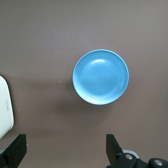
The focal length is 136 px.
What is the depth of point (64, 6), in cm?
45.9
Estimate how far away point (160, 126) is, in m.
0.544
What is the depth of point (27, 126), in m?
0.552
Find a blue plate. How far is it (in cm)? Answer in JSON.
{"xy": [100, 76], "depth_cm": 50.0}
